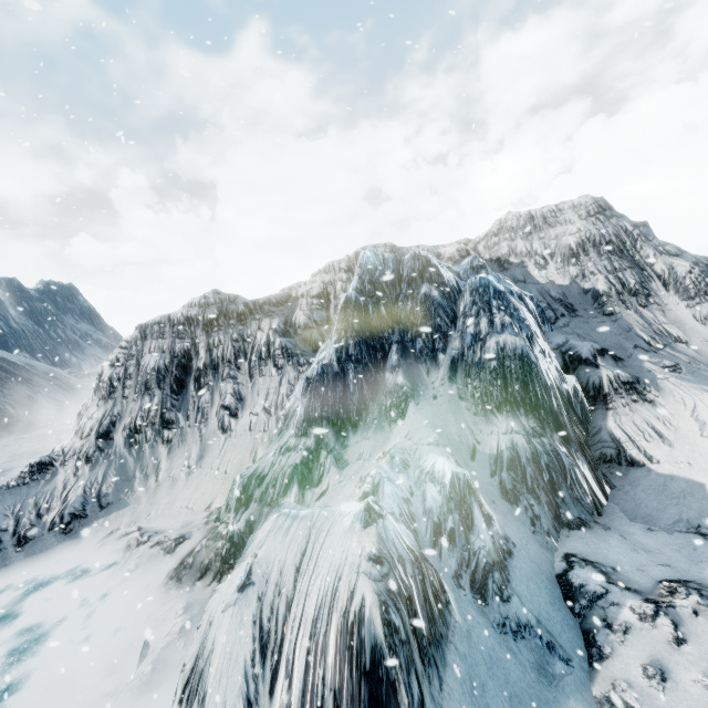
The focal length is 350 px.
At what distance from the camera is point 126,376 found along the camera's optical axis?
35.1ft

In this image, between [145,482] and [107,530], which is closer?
[107,530]

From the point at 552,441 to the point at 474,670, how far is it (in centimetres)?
365

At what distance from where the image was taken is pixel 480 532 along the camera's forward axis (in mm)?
4316

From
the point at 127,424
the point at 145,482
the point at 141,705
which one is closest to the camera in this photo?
the point at 141,705

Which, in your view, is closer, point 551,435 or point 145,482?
point 551,435

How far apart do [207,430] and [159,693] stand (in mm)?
6296

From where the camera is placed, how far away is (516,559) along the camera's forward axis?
4.21m

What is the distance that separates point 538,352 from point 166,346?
10.4 m

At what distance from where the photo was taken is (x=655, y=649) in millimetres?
3145

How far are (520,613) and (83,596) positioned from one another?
22.4ft

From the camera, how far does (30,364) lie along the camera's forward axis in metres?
33.1

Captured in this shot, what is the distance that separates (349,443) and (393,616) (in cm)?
384

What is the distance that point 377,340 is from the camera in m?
8.52

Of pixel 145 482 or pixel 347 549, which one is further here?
pixel 145 482

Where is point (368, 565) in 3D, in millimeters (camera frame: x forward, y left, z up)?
(3375, -142, -2020)

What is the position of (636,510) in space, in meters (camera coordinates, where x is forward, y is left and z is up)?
(4.99, -3.99, -2.21)

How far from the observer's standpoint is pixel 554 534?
185 inches

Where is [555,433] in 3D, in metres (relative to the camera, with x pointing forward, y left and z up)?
(5.95, -3.40, -1.33)

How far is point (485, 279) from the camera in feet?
27.6

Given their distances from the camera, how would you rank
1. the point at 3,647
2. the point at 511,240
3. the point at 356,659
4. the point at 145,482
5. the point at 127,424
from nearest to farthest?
the point at 356,659, the point at 3,647, the point at 145,482, the point at 127,424, the point at 511,240

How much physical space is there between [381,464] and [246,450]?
4.78 meters

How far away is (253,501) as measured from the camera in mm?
6355
